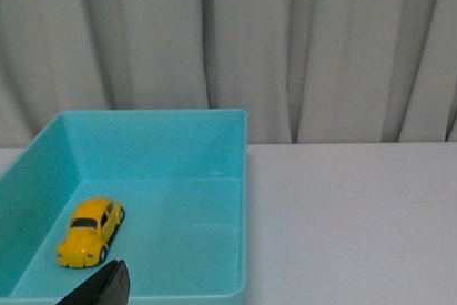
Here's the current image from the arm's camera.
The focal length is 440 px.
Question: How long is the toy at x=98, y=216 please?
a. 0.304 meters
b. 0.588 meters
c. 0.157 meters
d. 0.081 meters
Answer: d

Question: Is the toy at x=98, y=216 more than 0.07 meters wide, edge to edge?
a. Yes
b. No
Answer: b

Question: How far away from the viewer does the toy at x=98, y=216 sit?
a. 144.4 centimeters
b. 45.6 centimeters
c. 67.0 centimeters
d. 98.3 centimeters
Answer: b

